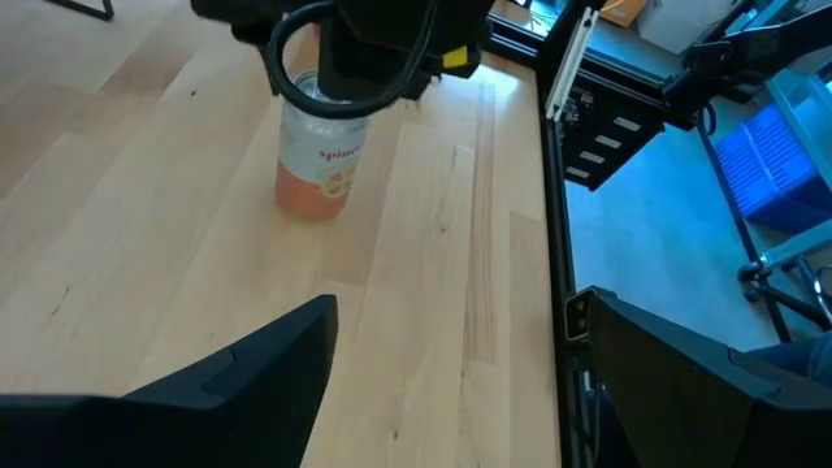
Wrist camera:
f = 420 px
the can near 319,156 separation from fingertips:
24 centimeters
